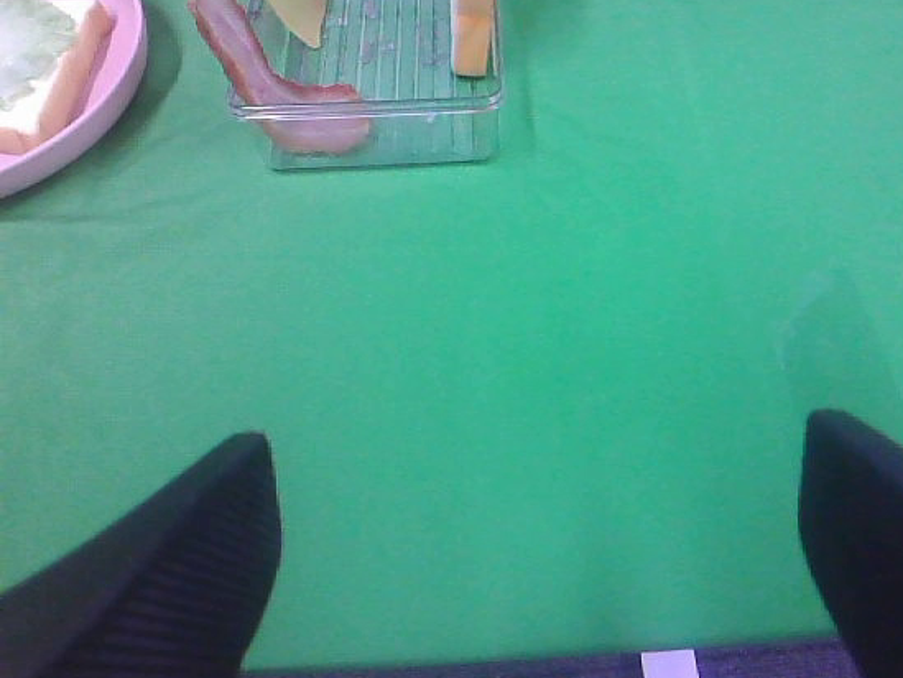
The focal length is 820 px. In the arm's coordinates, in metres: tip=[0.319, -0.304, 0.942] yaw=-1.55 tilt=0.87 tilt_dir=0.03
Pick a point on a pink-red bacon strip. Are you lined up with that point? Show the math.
Pink-red bacon strip: at (224, 27)
Going straight down, the gripper lands at: (518, 626)
Error right in the image ~ -0.138 m
Error up in the image ~ 0.257 m
Image right, in the arm's axes = (cos(yaw), sin(yaw)) = (cos(-1.55), sin(-1.55)) = (0.021, -1.000)
Image up, in the arm's axes = (-sin(yaw), cos(yaw)) = (1.000, 0.021)
Move = error right * image right + error up * image up = -0.138 * (0.021, -1.000) + 0.257 * (1.000, 0.021) = (0.254, 0.143) m
New position = tip + move = (0.319, -0.304) + (0.254, 0.143) = (0.573, -0.161) m
Length of the move = sqrt(0.254**2 + 0.143**2) = 0.291 m
Lined up (within 0.02 m)? 0.291 >= 0.02, so no
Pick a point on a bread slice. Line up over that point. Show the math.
Bread slice: at (45, 109)
Going straight down, the gripper lands at: (518, 626)
Error right in the image ~ -0.245 m
Error up in the image ~ 0.249 m
Image right, in the arm's axes = (cos(yaw), sin(yaw)) = (cos(-1.55), sin(-1.55)) = (0.021, -1.000)
Image up, in the arm's axes = (-sin(yaw), cos(yaw)) = (1.000, 0.021)
Move = error right * image right + error up * image up = -0.245 * (0.021, -1.000) + 0.249 * (1.000, 0.021) = (0.244, 0.250) m
New position = tip + move = (0.319, -0.304) + (0.244, 0.250) = (0.563, -0.054) m
Length of the move = sqrt(0.244**2 + 0.250**2) = 0.349 m
Lined up to begin with (within 0.02 m)? 0.349 >= 0.02, so no
